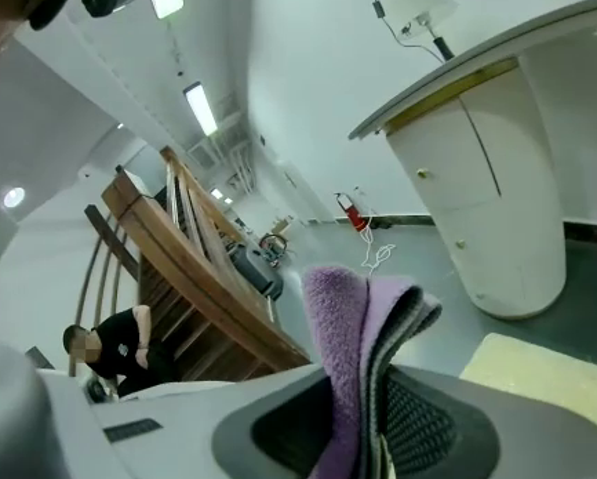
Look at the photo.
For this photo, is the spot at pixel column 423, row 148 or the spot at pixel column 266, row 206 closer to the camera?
spot at pixel column 423, row 148

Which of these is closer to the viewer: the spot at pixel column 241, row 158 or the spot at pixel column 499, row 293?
spot at pixel column 499, row 293

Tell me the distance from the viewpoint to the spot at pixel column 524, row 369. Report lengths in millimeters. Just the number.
114

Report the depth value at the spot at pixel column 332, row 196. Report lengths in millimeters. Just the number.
2635

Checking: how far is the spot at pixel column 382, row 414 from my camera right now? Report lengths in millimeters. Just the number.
75

